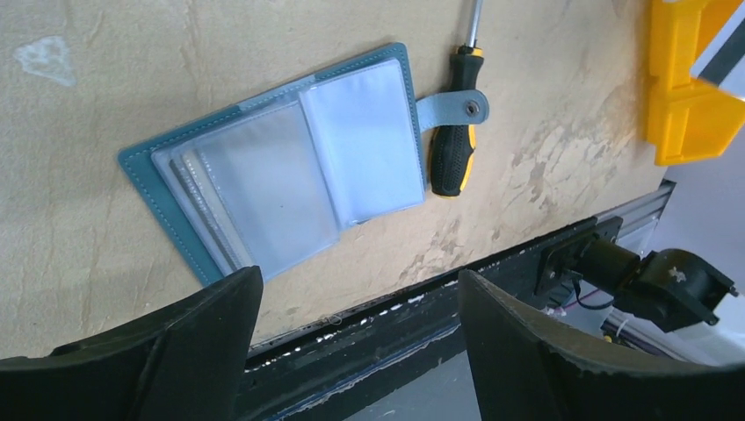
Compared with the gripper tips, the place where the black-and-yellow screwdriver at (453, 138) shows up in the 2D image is higher.
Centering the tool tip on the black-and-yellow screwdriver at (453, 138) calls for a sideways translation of 5.9 centimetres right.
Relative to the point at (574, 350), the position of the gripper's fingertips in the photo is higher.
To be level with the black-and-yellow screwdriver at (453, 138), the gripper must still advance 12.5 centimetres.
